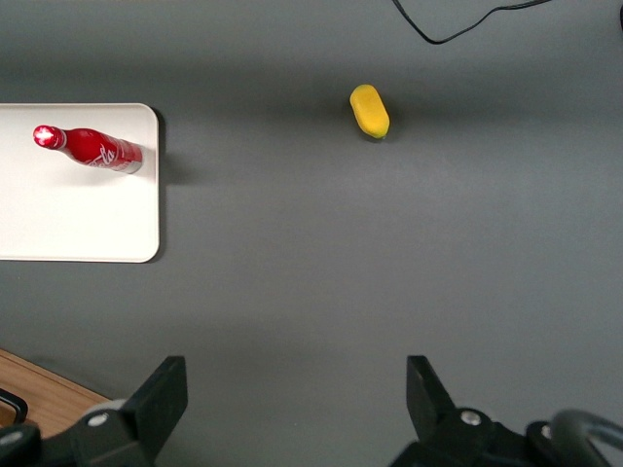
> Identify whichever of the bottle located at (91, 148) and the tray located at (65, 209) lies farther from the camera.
Farther: the tray
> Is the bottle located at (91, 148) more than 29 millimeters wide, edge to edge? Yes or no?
yes
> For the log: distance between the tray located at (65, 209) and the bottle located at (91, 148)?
About 0.198 meters.
